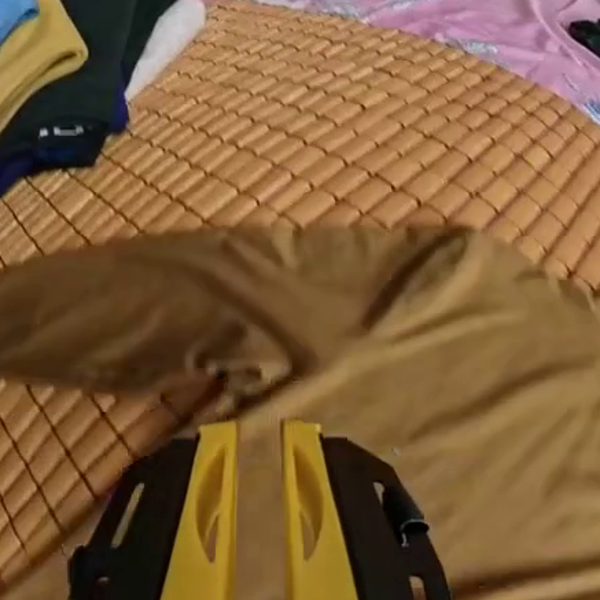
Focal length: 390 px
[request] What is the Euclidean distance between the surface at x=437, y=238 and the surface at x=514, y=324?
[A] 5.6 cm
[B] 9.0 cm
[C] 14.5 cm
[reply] B
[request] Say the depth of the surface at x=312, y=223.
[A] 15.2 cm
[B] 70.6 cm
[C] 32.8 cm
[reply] C
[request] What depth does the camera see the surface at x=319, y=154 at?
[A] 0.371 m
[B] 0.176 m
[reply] A
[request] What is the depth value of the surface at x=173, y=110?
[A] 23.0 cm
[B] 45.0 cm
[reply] B
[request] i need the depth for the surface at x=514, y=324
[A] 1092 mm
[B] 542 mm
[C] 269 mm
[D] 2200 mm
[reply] C
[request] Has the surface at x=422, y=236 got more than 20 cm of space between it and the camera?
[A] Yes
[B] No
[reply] A
